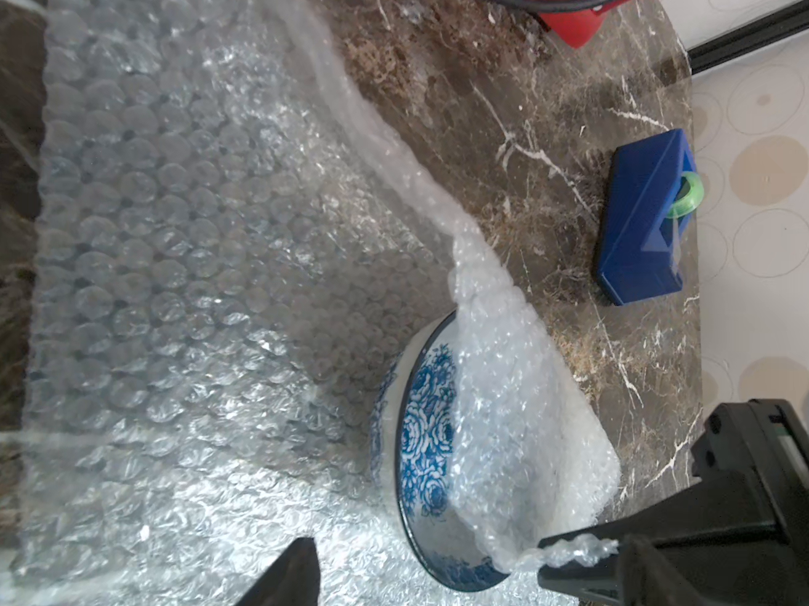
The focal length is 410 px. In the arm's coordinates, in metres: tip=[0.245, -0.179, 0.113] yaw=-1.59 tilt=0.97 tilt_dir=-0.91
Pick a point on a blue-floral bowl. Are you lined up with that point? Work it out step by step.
Blue-floral bowl: pixel (412, 429)
Where the gripper would land if lowered vertically: (269, 475)
Offset right in the picture ≈ 0.024 m
Offset up in the picture ≈ 0.020 m
Picture right, in the arm's axes = (cos(yaw), sin(yaw)) = (cos(-1.59), sin(-1.59)) = (-0.019, -1.000)
Picture up, in the arm's axes = (-sin(yaw), cos(yaw)) = (1.000, -0.019)
Move = offset right × picture right + offset up × picture up = 0.024 × (-0.019, -1.000) + 0.020 × (1.000, -0.019) = (0.020, -0.024) m
Goal = tip + move = (0.245, -0.179) + (0.020, -0.024) = (0.265, -0.203) m
Distance to move = √(0.020² + (-0.024)²) = 0.031 m
Lined up (within 0.02 m)? 0.031 ≥ 0.02, so no
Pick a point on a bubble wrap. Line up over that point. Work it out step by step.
Bubble wrap: pixel (252, 247)
Where the gripper would land if lowered vertically: (269, 475)
Offset right in the picture ≈ -0.011 m
Offset up in the picture ≈ 0.085 m
Picture right, in the arm's axes = (cos(yaw), sin(yaw)) = (cos(-1.59), sin(-1.59)) = (-0.019, -1.000)
Picture up, in the arm's axes = (-sin(yaw), cos(yaw)) = (1.000, -0.019)
Move = offset right × picture right + offset up × picture up = -0.011 × (-0.019, -1.000) + 0.085 × (1.000, -0.019) = (0.085, 0.009) m
Goal = tip + move = (0.245, -0.179) + (0.085, 0.009) = (0.330, -0.170) m
Distance to move = √(0.085² + 0.009²) = 0.085 m
Lined up before moving (within 0.02 m)? 0.085 ≥ 0.02, so no
